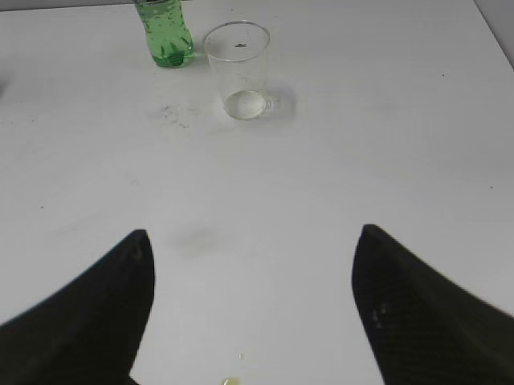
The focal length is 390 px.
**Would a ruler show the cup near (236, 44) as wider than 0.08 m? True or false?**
false

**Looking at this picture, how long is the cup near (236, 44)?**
Around 0.108 m, longest side.

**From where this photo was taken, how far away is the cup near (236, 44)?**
Roughly 0.458 m from the viewpoint.

